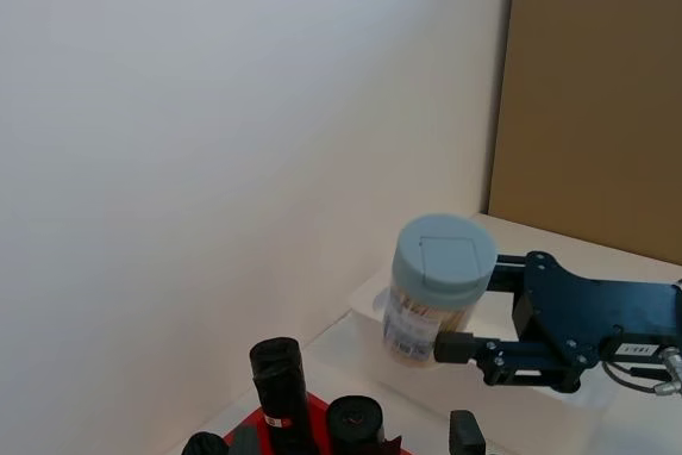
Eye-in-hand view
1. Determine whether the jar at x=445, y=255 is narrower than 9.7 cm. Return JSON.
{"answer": true}
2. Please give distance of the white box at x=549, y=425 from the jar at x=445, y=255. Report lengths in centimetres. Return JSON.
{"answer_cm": 30.8}
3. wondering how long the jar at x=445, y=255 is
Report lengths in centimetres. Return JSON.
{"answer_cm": 9.0}
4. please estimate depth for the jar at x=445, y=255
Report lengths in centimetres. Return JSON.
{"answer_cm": 23.1}
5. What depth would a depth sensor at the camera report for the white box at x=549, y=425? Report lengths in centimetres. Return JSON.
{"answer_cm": 45.0}
